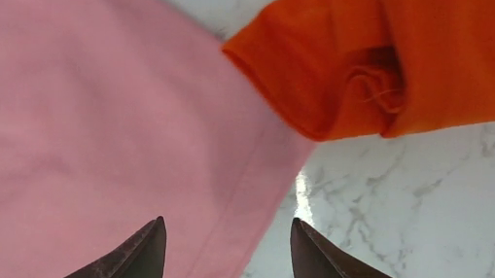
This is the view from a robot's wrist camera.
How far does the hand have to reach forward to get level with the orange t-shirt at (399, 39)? 4.6 centimeters
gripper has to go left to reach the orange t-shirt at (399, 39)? no
